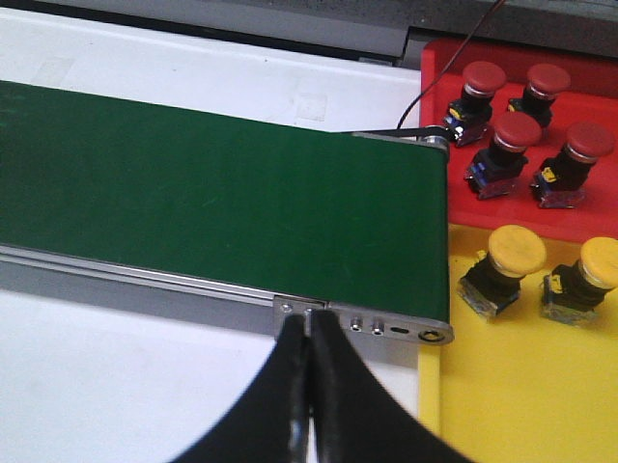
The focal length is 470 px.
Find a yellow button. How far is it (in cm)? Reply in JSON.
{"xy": [518, 253], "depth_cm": 31.3}
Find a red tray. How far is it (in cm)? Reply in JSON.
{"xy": [591, 98], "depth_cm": 52.5}
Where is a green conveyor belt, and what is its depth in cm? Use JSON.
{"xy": [273, 207], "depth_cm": 33.6}
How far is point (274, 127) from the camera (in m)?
0.381
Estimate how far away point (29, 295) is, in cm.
36.3
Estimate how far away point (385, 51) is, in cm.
54.8
